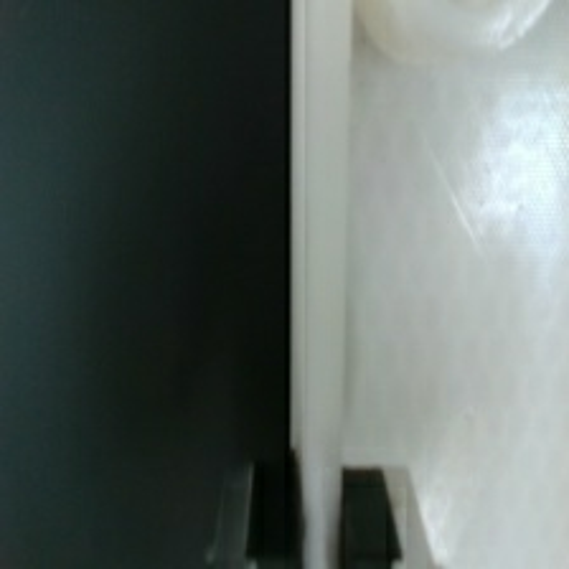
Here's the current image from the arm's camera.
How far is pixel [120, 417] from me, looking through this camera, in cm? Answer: 10.7 centimeters.
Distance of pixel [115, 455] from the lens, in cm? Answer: 10.8 centimeters.
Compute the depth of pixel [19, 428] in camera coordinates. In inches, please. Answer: 4.1 inches.
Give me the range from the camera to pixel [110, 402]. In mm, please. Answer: 106 millimeters.
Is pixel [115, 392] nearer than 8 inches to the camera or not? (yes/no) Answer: Yes.
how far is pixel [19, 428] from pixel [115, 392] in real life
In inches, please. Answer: 1.0 inches.
